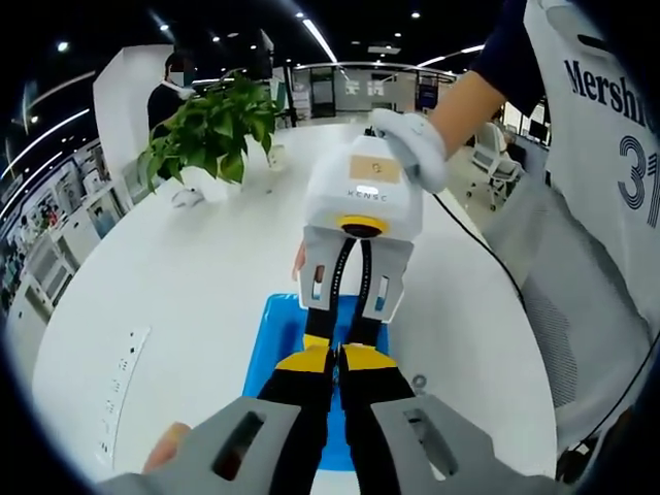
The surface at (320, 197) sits 10.8cm from the camera.
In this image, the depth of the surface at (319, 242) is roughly 16.8cm.
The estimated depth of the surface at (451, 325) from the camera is 23.3cm.
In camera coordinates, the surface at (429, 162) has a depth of 10.6cm.
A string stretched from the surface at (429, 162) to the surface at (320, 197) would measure 6.4cm.
